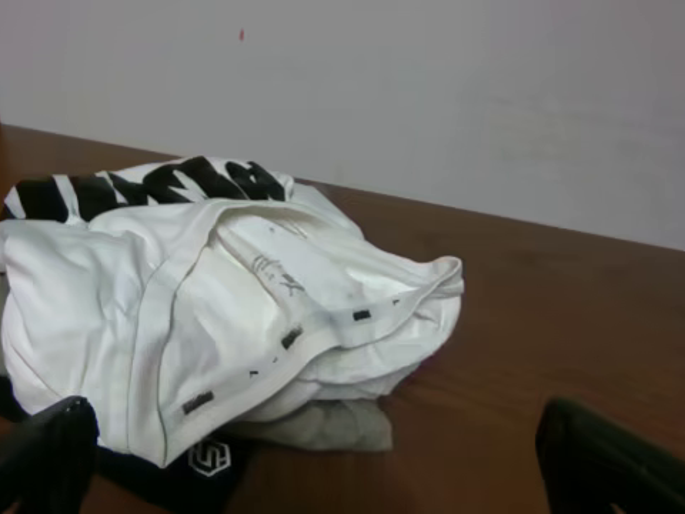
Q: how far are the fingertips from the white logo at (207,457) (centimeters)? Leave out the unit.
16.8
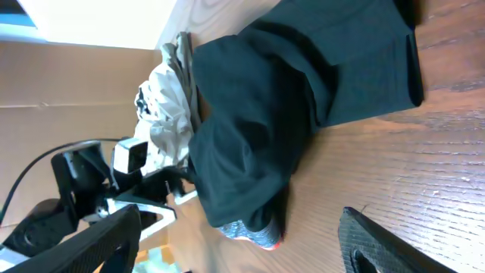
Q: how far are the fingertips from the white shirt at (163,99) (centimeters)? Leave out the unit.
43.5
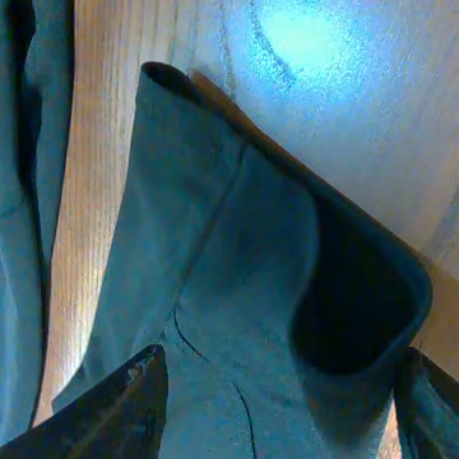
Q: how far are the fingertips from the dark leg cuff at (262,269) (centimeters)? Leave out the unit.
3.6
